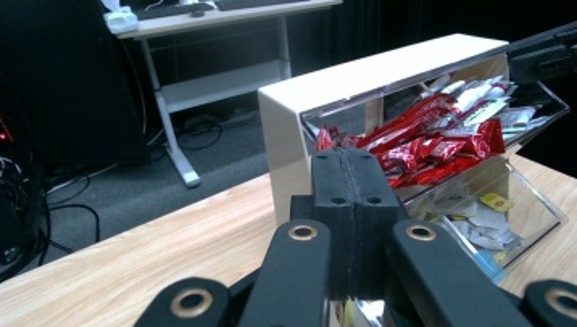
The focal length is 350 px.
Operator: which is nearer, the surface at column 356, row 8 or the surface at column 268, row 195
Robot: The surface at column 268, row 195
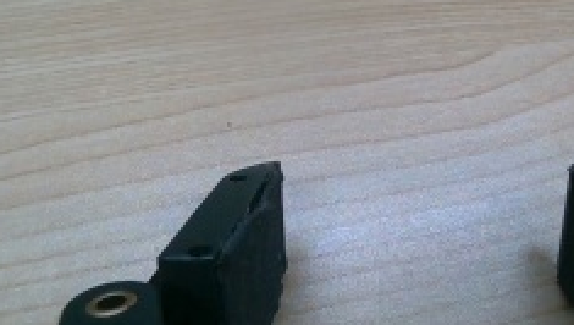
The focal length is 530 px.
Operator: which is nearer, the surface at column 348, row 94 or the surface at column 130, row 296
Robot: The surface at column 130, row 296
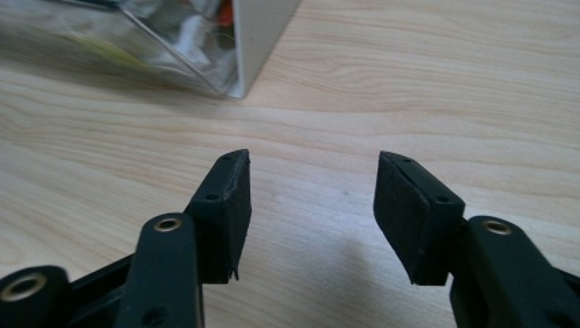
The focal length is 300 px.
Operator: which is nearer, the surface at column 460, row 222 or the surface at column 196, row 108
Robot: The surface at column 460, row 222
